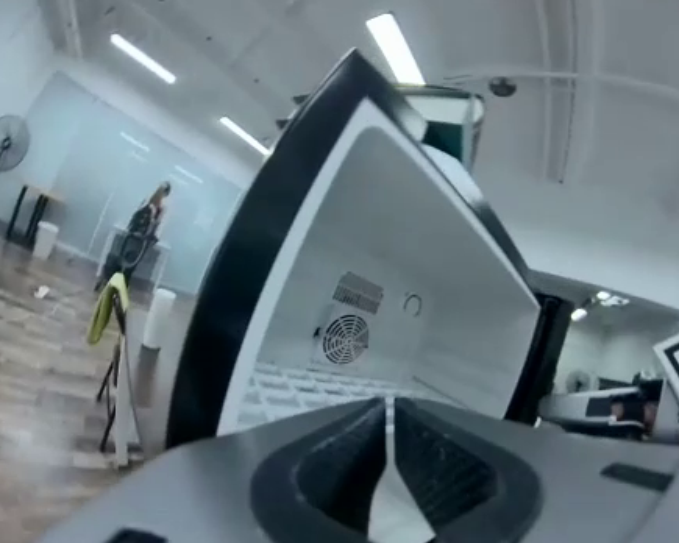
Measure the straight-line distance from the spot at pixel (500, 122) to the spot at pixel (568, 139).
(A) 75.3 centimetres (B) 49.2 centimetres
Answer:
A
Out of the spot at pixel (508, 216) and the spot at pixel (434, 212), which is closer in?
(A) the spot at pixel (508, 216) (B) the spot at pixel (434, 212)
Answer:
B
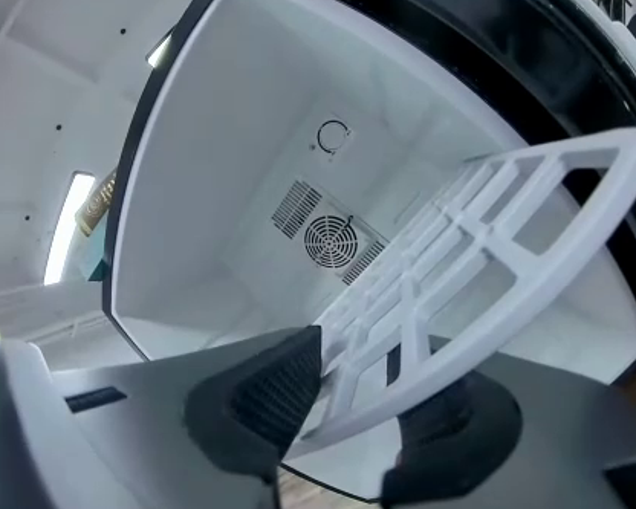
Measure the straight-line distance from the fan vent at (326, 239) to the spot at pixel (286, 304).
(A) 14.4 centimetres (B) 57.6 centimetres (C) 28.8 centimetres (D) 7.2 centimetres
Answer:
A
Out of the fan vent at (326, 239) and the spot at pixel (230, 77), which is closer in?
(A) the spot at pixel (230, 77) (B) the fan vent at (326, 239)
Answer:
A
